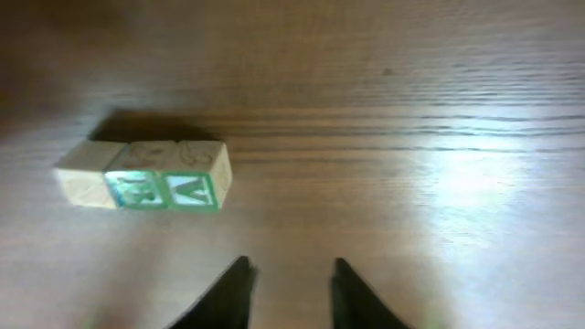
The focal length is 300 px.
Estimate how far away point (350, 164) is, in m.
0.18
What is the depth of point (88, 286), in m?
0.30
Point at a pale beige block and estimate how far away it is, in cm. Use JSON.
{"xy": [79, 168], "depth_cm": 16.7}
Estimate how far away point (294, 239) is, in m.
0.23
